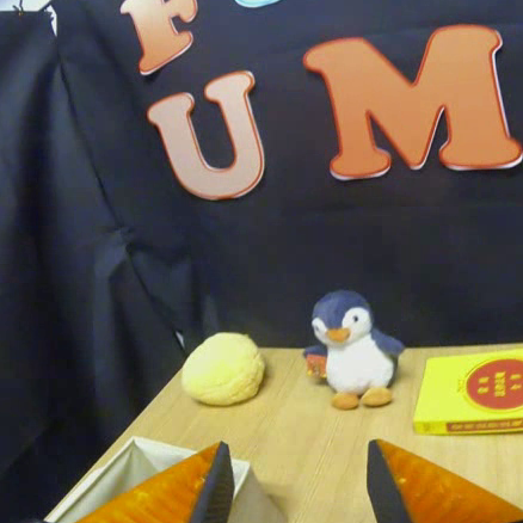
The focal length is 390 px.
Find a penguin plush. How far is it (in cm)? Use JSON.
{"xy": [352, 352], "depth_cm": 63.9}
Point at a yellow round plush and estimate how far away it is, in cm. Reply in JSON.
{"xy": [223, 369], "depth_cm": 69.3}
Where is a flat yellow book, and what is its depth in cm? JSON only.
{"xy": [498, 389], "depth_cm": 53.2}
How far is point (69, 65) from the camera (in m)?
0.840
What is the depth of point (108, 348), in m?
1.040
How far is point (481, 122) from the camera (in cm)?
56.3
